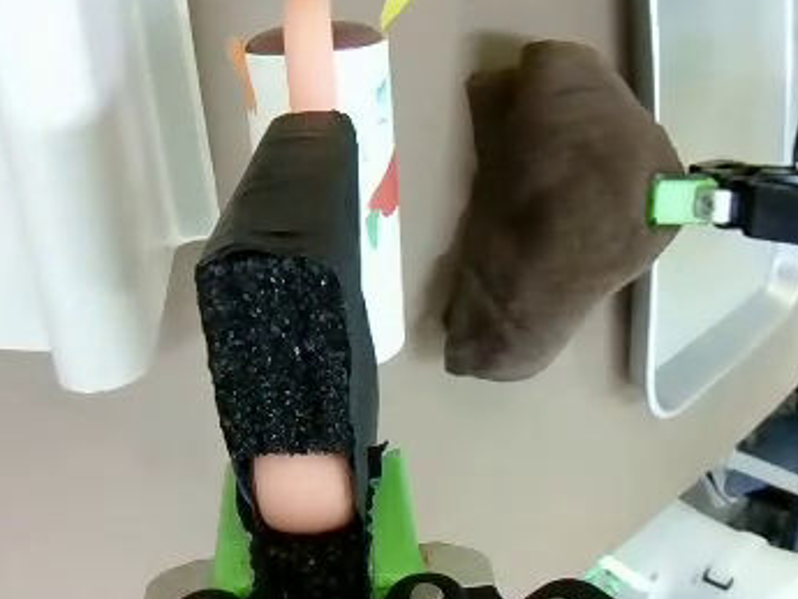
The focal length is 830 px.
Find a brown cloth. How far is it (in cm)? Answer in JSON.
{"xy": [570, 149], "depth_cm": 37.8}
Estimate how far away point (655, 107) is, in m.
0.477
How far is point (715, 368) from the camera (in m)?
0.612
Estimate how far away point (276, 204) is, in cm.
11.7
